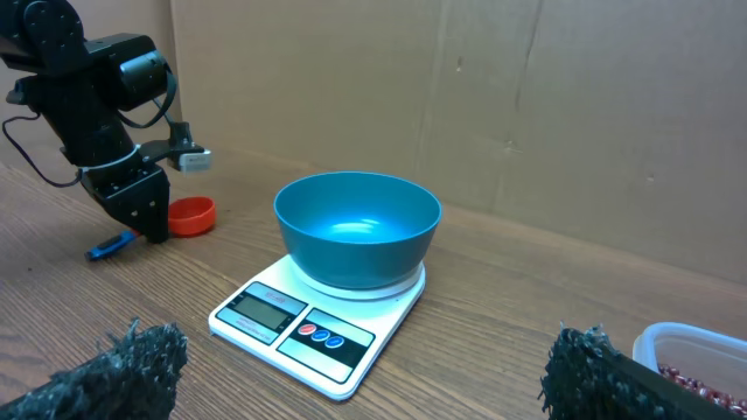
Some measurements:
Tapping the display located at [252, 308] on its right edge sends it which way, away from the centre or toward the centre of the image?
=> Away from the centre.
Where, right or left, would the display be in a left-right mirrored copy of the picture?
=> Right.
